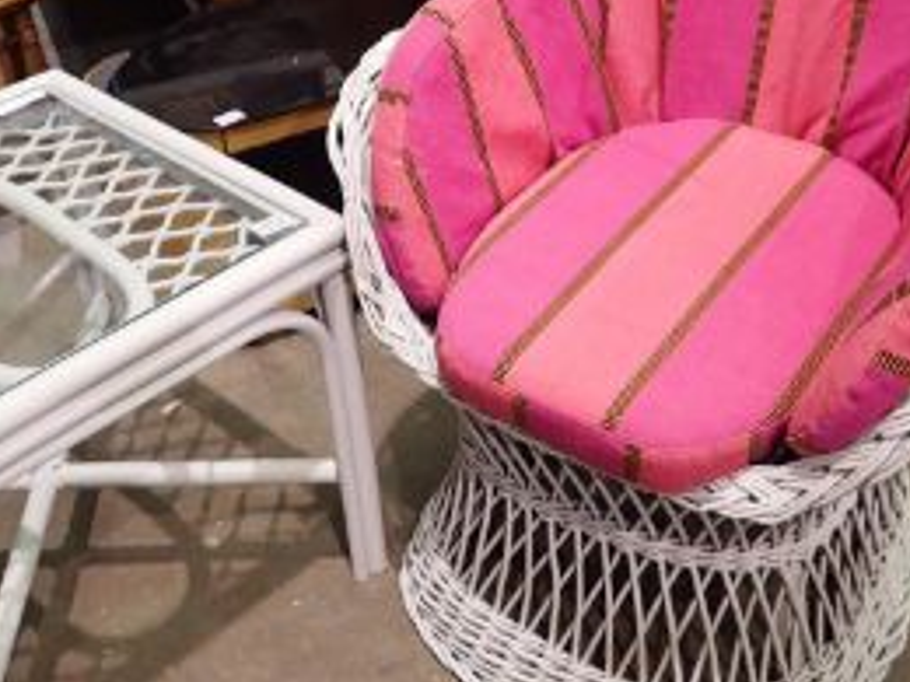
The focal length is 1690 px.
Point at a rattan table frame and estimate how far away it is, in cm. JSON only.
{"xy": [1, 428], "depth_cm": 122.6}
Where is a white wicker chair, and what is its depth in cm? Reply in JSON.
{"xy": [722, 557], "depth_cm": 134.3}
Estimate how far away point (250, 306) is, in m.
1.348
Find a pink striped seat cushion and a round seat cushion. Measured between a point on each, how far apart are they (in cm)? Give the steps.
Pink striped seat cushion: pixel (792, 1), depth: about 150.6 cm
Round seat cushion: pixel (666, 295), depth: about 135.4 cm
Gap across the image: about 29.6 cm
Depth gap = 150.6 - 135.4 = 15.2 cm
Total distance = sqrt(gap across the image^2 + depth gap^2) = sqrt(29.6^2 + 15.2^2) = 33.3 cm
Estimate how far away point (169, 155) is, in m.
1.536
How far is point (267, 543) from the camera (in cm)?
169.4
